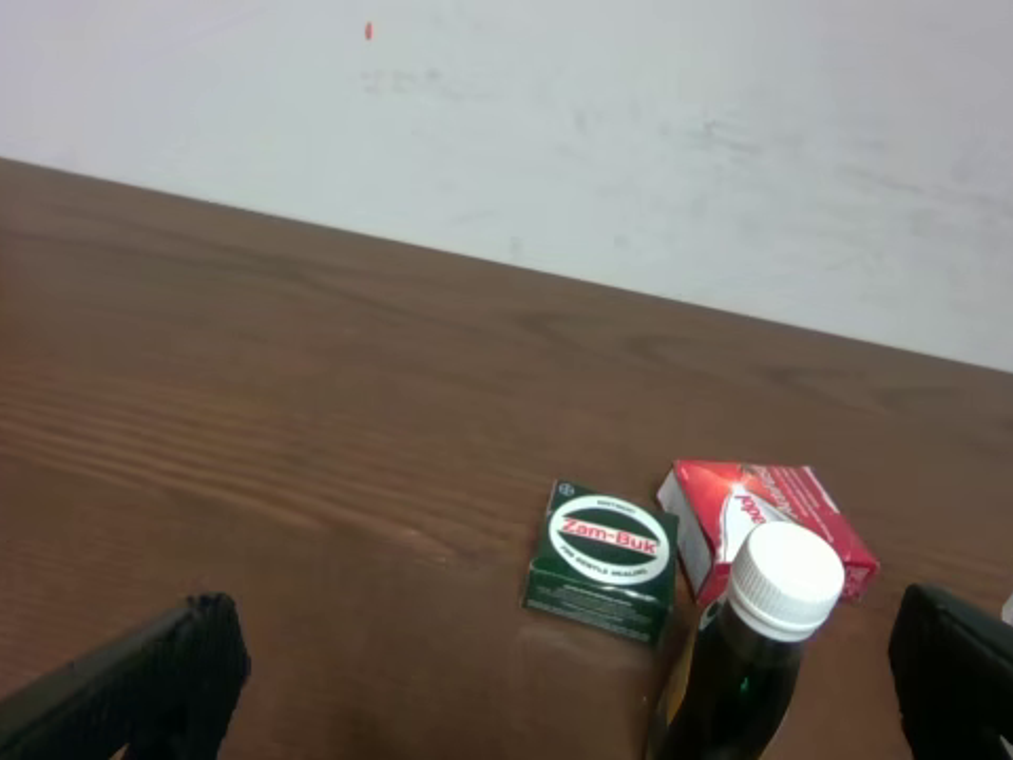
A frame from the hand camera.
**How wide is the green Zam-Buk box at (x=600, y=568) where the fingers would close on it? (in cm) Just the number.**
6.1

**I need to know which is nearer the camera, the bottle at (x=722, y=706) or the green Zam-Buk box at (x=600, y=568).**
bottle

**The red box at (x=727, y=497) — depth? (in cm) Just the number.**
33.4

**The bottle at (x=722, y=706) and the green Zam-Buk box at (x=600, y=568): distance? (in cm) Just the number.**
9.4

